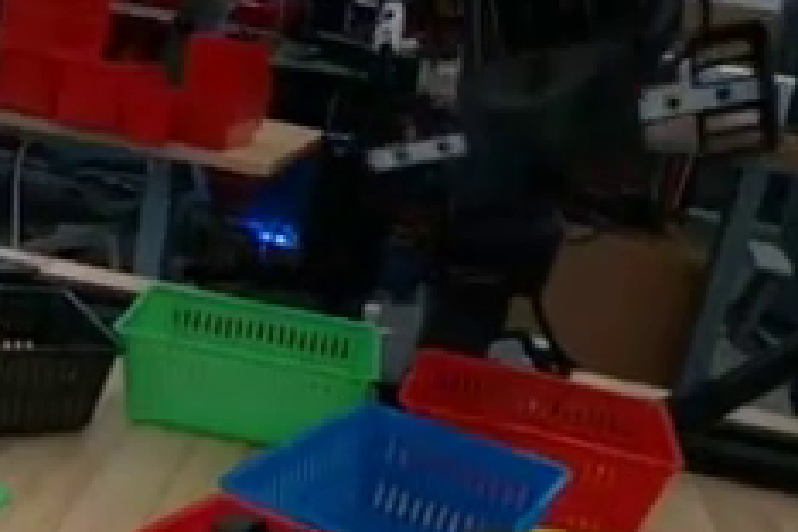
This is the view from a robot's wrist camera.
Question: Please say which way the green basket located at (x=243, y=370) must be moved horizontally for it to be centred in this photo.
(A) left
(B) right
Answer: (B) right

Question: Robot gripper fingers open to 89 mm: is the green basket located at (x=243, y=370) narrow enough to fit between them?
(A) Yes
(B) No
Answer: (B) No

